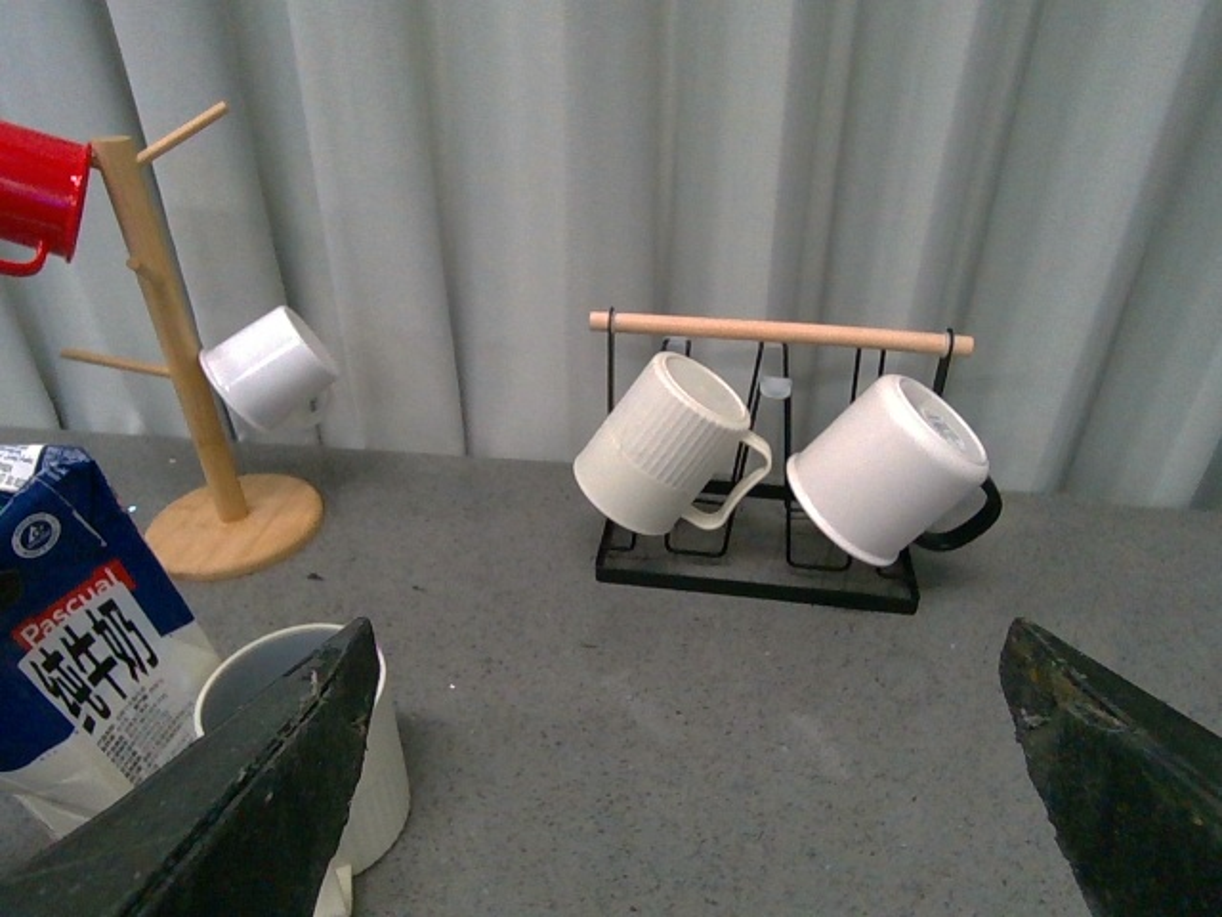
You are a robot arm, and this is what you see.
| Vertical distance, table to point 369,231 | 205 mm. |
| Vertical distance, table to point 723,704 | 0 mm. |
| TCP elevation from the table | 279 mm. |
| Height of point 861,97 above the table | 298 mm. |
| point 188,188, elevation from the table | 235 mm. |
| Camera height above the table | 350 mm. |
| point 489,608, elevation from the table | 0 mm. |
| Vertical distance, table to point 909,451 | 137 mm. |
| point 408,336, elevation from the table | 117 mm. |
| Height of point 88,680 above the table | 135 mm. |
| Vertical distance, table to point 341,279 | 166 mm. |
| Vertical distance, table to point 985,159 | 259 mm. |
